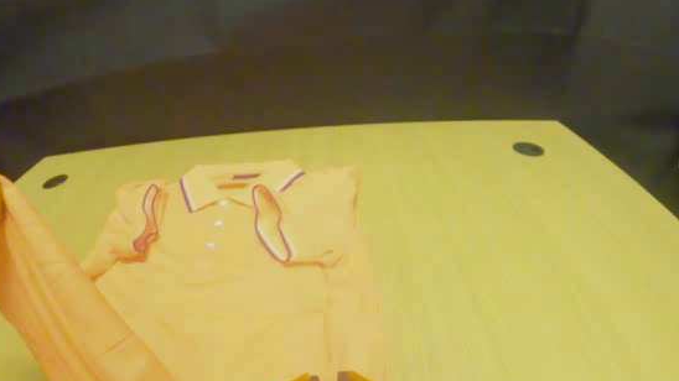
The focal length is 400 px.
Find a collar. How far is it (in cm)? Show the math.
Position in the image: (216, 183)
Edge pixels: (180, 189), (294, 179)
Apparent span = √((294 − 180)² + (189 − 179)²) = 114 px
Physical span ≈ 16.3 cm
Depth = focal length × physical span ÷ apparent span = 400 × 16.3 ÷ 114 = 57.2 cm
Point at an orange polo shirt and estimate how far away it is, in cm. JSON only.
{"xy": [216, 301], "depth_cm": 35.5}
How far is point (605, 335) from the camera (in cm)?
27.3
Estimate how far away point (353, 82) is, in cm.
65.2
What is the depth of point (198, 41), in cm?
60.2
